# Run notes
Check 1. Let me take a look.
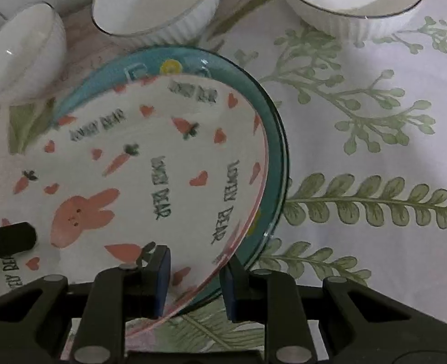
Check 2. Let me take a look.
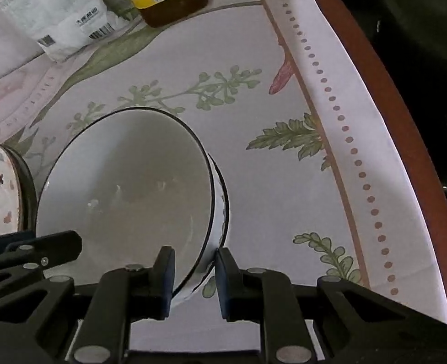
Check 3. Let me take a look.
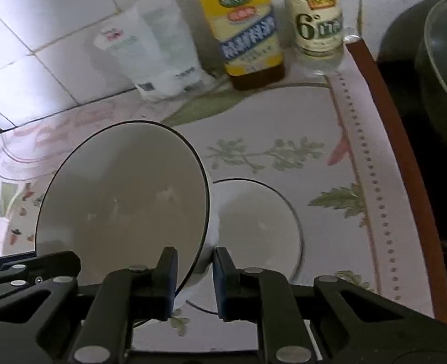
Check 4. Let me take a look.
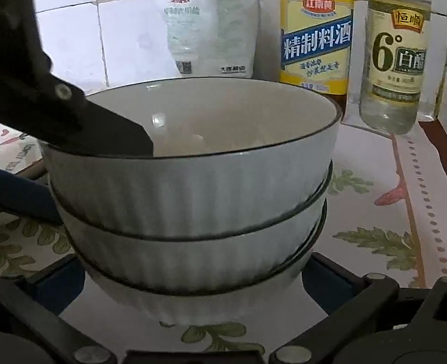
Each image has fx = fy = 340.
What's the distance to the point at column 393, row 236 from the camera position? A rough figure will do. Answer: 21 cm
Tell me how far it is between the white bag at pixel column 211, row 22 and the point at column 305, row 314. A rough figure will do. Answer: 32 cm
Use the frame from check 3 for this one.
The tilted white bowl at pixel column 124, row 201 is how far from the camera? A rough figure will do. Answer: 20 cm
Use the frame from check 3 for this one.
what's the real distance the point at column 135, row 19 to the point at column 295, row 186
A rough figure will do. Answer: 27 cm
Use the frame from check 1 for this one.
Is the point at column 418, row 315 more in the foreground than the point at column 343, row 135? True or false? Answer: True
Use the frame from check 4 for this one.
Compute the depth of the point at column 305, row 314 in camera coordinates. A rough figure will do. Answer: 17 cm
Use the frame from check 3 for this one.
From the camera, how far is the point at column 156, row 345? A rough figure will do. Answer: 34 cm
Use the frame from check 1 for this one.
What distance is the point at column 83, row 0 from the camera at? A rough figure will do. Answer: 35 cm
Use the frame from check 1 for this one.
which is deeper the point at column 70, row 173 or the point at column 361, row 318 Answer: The point at column 70, row 173
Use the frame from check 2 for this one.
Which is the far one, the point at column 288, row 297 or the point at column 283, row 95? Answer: The point at column 283, row 95
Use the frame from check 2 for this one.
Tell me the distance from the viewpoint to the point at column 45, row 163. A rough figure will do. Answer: 32 cm
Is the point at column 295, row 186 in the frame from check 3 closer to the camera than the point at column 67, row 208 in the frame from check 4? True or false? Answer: False
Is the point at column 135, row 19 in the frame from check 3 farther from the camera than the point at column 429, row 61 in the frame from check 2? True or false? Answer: True
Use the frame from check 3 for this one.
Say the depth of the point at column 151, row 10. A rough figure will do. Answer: 36 cm
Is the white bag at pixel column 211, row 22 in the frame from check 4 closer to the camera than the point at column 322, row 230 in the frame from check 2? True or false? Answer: False
